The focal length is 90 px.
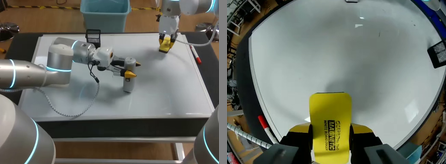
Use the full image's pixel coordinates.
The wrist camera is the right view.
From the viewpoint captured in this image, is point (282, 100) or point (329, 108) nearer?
point (329, 108)

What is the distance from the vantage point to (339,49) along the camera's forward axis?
0.18 metres

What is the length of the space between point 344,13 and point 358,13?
0.04 metres

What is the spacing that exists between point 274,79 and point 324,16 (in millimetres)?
204

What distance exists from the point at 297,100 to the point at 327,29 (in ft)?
0.56

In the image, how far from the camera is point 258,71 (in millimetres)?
176

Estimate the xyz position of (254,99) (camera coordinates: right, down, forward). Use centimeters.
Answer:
(-22.6, 4.7, 16.7)

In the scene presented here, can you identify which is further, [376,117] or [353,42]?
[353,42]

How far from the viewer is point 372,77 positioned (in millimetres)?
168

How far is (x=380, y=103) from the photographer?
0.16 meters

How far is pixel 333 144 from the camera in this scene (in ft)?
0.30

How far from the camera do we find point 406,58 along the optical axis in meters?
0.17

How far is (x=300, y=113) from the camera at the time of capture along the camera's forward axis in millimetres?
161

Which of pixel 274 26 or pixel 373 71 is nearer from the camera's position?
pixel 373 71

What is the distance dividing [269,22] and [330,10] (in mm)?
223

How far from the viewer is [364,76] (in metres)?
0.17

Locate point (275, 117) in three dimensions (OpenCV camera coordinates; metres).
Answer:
(-0.139, 0.081, 0.160)
